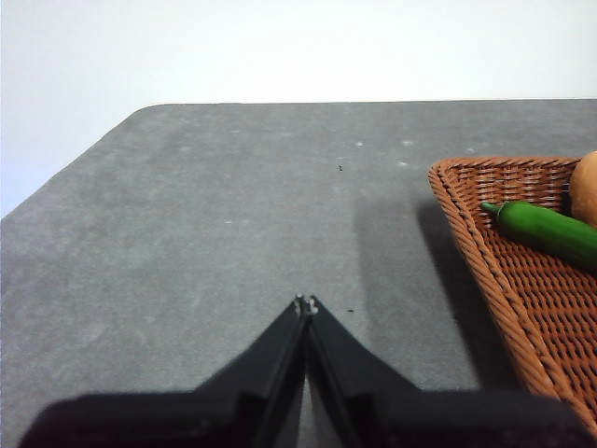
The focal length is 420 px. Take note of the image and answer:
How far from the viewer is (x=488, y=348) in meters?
0.269

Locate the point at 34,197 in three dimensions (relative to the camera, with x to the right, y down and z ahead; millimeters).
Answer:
(-289, -29, 453)

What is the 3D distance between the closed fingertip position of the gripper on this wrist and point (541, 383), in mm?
115

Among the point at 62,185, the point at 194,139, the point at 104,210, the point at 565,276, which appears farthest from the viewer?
the point at 194,139

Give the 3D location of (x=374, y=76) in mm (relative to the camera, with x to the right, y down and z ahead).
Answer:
(114, -246, 703)

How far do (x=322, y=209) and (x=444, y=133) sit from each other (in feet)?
0.884

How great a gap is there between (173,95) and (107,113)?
0.125 m

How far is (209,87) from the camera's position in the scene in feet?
2.352

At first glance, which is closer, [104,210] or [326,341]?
[326,341]

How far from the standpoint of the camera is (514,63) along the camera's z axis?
689 mm

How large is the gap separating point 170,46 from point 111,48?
0.097m

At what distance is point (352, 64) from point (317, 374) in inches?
26.32

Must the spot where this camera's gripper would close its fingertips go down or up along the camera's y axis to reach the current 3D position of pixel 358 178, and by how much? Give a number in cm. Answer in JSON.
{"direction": "up", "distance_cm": 7.9}

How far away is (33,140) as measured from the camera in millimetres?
768

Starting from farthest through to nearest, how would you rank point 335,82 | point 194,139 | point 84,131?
point 84,131 → point 335,82 → point 194,139

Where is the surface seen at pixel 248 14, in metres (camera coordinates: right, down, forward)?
(-0.089, -0.327, 0.663)

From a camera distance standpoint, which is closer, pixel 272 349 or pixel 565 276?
pixel 272 349

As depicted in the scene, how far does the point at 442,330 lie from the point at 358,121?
42.7 centimetres

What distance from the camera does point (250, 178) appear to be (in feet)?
1.581

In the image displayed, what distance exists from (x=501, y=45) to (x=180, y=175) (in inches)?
21.26

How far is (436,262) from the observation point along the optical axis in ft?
1.128

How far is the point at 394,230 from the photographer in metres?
0.386

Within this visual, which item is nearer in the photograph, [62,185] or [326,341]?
[326,341]

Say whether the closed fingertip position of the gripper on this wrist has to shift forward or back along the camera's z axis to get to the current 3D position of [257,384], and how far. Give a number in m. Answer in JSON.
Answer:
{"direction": "back", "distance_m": 0.052}

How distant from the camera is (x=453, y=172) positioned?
359 mm

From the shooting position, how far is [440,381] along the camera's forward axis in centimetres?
25.0

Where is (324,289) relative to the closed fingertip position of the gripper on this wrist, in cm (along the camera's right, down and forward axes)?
(1.4, 2.2, 18.6)
